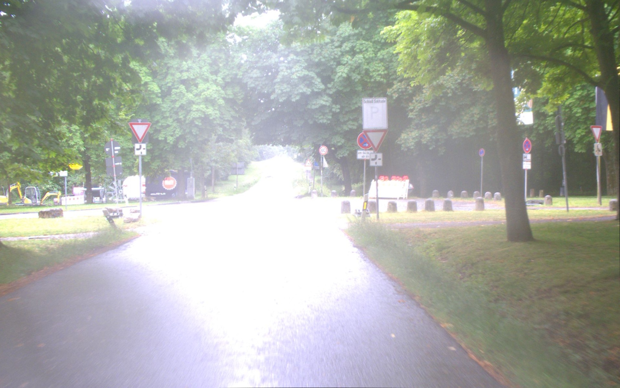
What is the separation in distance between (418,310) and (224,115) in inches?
2368

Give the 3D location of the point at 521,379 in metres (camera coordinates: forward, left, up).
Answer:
(8.97, -1.73, -1.52)

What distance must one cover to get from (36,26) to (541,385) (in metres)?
18.5

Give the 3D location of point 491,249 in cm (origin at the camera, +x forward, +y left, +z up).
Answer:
(2566, -427, -137)

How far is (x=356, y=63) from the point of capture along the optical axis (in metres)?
73.6

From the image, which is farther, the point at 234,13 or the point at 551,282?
the point at 234,13

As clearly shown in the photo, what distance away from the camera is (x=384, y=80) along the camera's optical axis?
72593 millimetres

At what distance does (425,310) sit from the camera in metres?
13.1

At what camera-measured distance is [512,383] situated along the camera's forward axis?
28.8 feet

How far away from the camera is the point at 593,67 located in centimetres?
3272

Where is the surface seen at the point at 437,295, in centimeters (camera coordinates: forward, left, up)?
(1494, -175, -142)

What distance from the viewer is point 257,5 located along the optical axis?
23.2 metres

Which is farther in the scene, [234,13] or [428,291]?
[234,13]

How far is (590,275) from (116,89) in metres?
14.2

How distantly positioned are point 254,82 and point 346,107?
21.9 feet

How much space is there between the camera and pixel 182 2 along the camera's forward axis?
1094 inches

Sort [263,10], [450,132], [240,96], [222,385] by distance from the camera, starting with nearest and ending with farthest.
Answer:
[222,385] → [263,10] → [450,132] → [240,96]

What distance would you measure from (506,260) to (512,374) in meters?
13.8

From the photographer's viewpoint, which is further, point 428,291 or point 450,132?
point 450,132

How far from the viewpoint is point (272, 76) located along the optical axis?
74299mm

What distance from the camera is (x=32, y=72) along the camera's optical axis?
1056 inches

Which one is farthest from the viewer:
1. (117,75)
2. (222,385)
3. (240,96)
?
(240,96)

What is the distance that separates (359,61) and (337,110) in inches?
137
